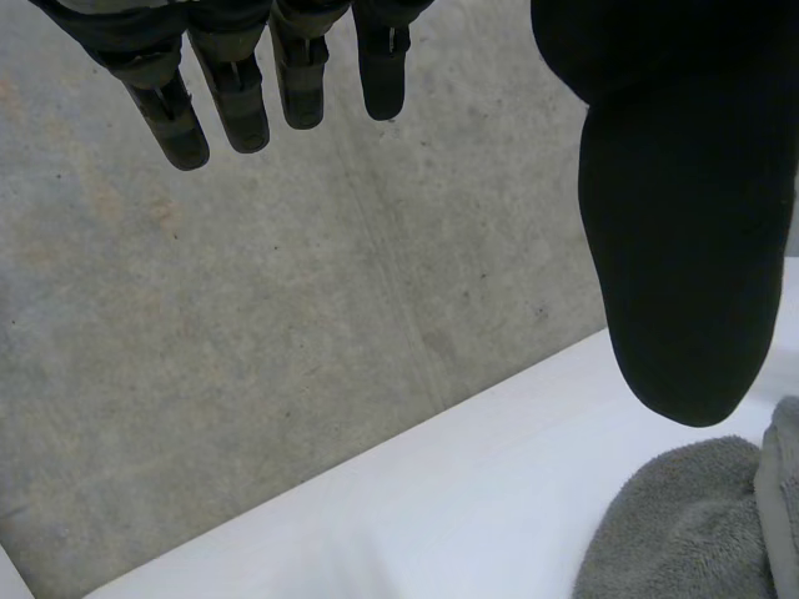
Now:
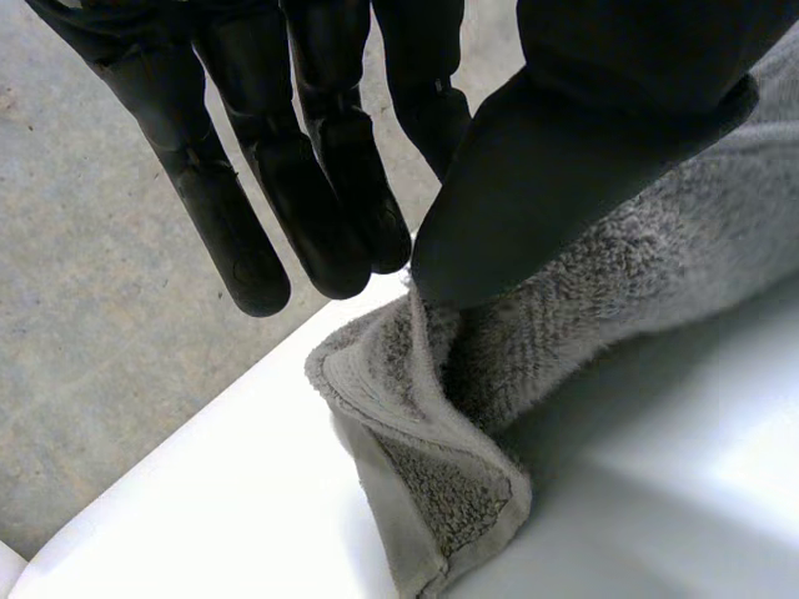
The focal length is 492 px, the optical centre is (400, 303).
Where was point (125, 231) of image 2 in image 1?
[352, 337]
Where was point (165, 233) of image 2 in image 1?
[381, 342]
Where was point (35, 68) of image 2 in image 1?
[319, 202]
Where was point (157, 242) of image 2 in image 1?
[374, 348]
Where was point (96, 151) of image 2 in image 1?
[346, 270]
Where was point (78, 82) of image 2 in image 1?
[345, 214]
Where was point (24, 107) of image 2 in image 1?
[304, 233]
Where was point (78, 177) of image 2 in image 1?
[328, 290]
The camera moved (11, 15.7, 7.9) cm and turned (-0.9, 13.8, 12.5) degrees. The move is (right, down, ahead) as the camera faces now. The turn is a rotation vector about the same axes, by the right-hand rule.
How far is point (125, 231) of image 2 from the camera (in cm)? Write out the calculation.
In image 1: (352, 337)
Lens distortion: small
With the camera's turn undone = (352, 337) rotated by (0.9, -13.8, -12.5) degrees = (236, 354)
Disparity in y = 354 − 231 = 123 px
Pixels from centre = 354 − 303 = 51 px
Depth = (focal length × move down − pixels from centre × move ahead) ÷ disparity = (492 × 15.7 − 51 × 7.9) ÷ 123 = (7724.4 − 402.9) ÷ 123 = 7321.5 ÷ 123 = 59.5 cm
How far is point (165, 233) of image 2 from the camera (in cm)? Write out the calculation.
In image 1: (381, 342)
Lens distortion: small
With the camera's turn undone = (381, 342) rotated by (0.9, -13.8, -12.5) degrees = (268, 352)
Disparity in y = 352 − 233 = 119 px
Pixels from centre = 352 − 303 = 49 px
Depth = (focal length × move down − pixels from centre × move ahead) ÷ disparity = (492 × 15.7 − 49 × 7.9) ÷ 119 = (7724.4 − 387.1) ÷ 119 = 7337.3 ÷ 119 = 61.7 cm
